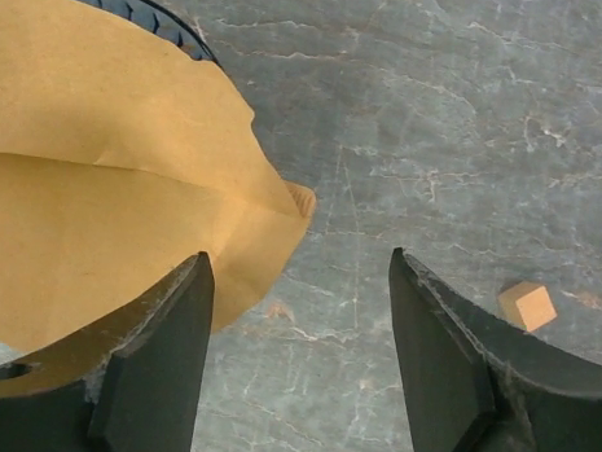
The distance between the lens and the spot at <562, 315> is 42 centimetres.
Seen from the camera, the spot at <260, 57> lies at a depth of 37 centimetres.
The camera sees the spot at <245, 391> at a depth of 38 centimetres.
From where the picture was taken, the spot at <449, 99> is about 40 centimetres away.
Comparing the spot at <339, 5> with the spot at <47, 228>, the object at greater depth is the spot at <339, 5>.
Seen from the camera, the spot at <320, 329> lies at a depth of 39 centimetres.
